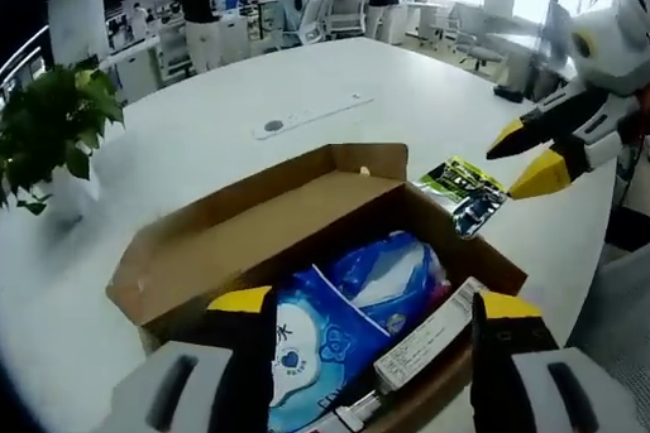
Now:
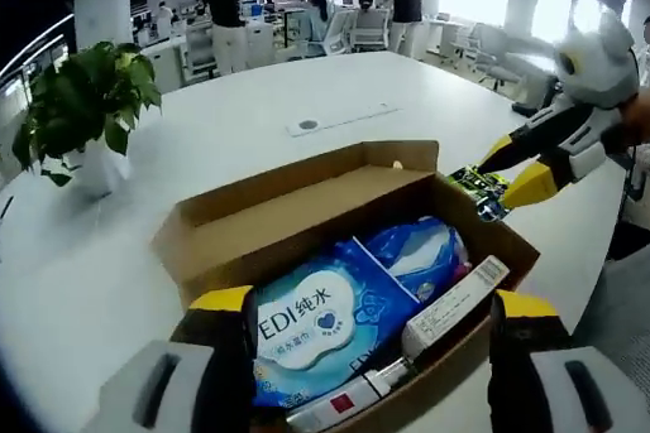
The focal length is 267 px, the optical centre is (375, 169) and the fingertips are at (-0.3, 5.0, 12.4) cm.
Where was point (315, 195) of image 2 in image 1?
[275, 212]
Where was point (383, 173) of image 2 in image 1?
[351, 180]
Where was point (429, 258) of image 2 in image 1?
[400, 283]
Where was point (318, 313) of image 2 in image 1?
[280, 351]
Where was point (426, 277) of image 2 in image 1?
[397, 307]
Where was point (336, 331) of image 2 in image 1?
[301, 370]
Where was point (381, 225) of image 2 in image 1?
[346, 246]
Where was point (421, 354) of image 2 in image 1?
[391, 393]
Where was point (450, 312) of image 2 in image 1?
[422, 350]
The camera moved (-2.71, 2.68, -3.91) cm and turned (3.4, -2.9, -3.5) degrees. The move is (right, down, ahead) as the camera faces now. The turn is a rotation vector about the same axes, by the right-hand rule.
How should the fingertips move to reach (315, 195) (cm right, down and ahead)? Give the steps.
Match in image 1: (275, 212)
Lens distortion: too large to triangulate
Depth by eye ≈ 32.6 cm
Right of the camera ≈ -7.5 cm
Down from the camera ≈ 3.1 cm
From the fingertips = (right, down, depth) - fingertips = (-7.5, 3.1, 32.6) - (-0.3, 5.0, 12.4) = (-7.2, -1.9, 20.2) cm
Is that point where the fingertips would close? no
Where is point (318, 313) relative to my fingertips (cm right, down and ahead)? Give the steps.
Match in image 1: (280, 351)
Lens distortion: too large to triangulate
Depth by eye ≈ 20.2 cm
Right of the camera ≈ -5.0 cm
Down from the camera ≈ 12.4 cm
From the fingertips = (right, down, depth) - fingertips = (-5.0, 12.4, 20.2) - (-0.3, 5.0, 12.4) = (-4.7, 7.4, 7.8) cm
Is that point where the fingertips would close? no
